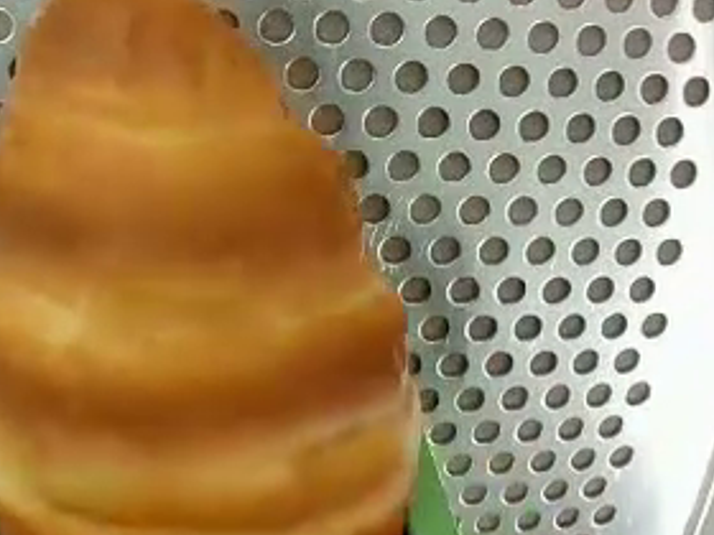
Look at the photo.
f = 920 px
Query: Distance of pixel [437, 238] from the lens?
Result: about 148 mm
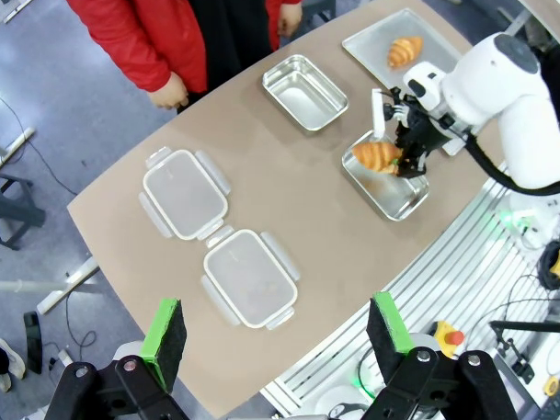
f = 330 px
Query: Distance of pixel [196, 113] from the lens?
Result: about 744 mm
